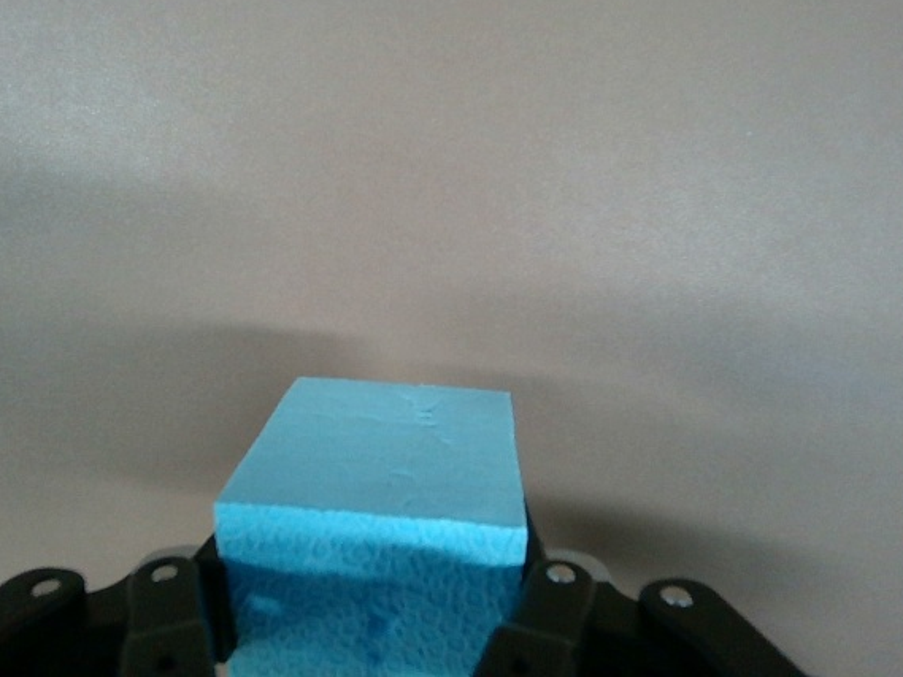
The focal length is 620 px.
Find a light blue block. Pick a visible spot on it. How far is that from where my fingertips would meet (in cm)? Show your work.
Where the fingertips would meet: pixel (385, 535), depth ≈ 16.4 cm
Light blue block: pixel (372, 530), depth ≈ 11.4 cm
Forward = object depth - fingertip depth = 11.4 - 16.4 = -5.0 cm
Right of the fingertips ≈ 0.1 cm
Down from the fingertips ≈ -2.0 cm
Straight-line distance = √(forward² + right² + down²) = √((-5.0)² + 0.1² + (-2.0)²) = 5.4 cm
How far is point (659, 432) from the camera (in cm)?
27.6
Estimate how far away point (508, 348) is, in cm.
26.6
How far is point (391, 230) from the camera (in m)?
0.256
